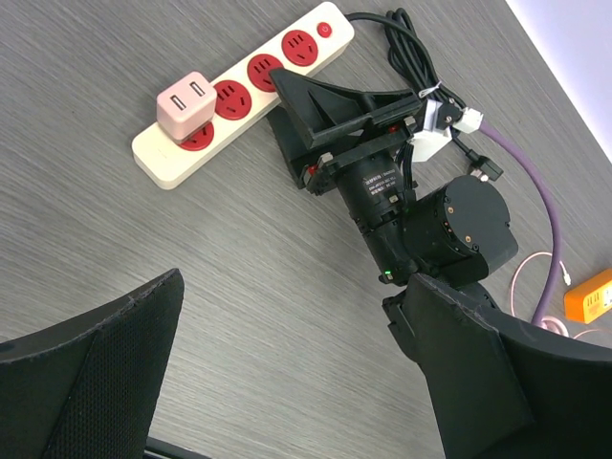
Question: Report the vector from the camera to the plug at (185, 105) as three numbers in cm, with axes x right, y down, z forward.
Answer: (-8.7, -9.1, 27.0)

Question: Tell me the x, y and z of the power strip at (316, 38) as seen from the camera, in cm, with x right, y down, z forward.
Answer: (0.9, -19.0, 36.7)

